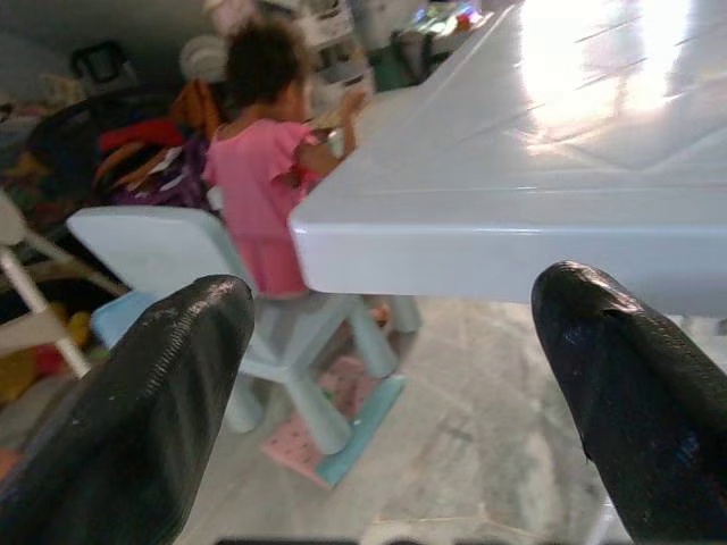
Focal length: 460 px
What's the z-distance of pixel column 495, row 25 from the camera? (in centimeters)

Approximately 60 centimeters.

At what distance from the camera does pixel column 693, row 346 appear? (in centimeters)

Approximately 7 centimeters.

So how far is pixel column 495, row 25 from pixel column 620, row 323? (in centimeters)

Straight line: 64 centimeters.

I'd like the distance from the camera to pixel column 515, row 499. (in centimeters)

Close to 86 centimeters.

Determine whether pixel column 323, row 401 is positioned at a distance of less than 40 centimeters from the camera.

no

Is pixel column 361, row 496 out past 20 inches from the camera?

yes

